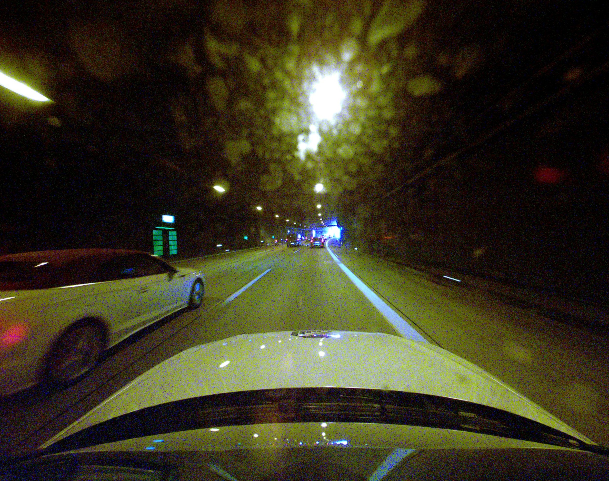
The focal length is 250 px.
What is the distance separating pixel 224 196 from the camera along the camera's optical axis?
64.9ft

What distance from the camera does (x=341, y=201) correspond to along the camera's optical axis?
2707cm

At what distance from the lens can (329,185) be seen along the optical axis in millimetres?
17798

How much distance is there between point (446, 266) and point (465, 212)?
2.49 metres

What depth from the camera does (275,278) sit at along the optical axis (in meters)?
9.19

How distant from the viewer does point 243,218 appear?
37522mm

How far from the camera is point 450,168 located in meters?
9.02

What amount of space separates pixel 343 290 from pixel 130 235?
14.0 meters

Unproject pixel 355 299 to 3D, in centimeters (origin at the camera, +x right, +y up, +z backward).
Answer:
(122, -140, -604)

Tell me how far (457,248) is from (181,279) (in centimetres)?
889

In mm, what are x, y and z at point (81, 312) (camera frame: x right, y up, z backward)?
(-2406, -760, -2730)

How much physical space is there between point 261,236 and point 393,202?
34.7m

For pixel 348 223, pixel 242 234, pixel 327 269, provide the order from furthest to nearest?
pixel 348 223
pixel 242 234
pixel 327 269

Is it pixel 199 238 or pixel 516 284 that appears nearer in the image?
pixel 516 284

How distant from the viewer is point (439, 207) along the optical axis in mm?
10041

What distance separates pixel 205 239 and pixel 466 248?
73.8 feet

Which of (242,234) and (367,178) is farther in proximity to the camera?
(242,234)

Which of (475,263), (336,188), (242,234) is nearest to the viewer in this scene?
(475,263)

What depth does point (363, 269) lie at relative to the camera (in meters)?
11.2

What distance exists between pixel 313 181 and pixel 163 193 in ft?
33.9

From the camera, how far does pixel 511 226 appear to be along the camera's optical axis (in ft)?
20.9

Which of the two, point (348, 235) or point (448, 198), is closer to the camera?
point (448, 198)

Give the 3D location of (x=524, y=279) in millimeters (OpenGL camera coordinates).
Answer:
(5430, -937, -6082)
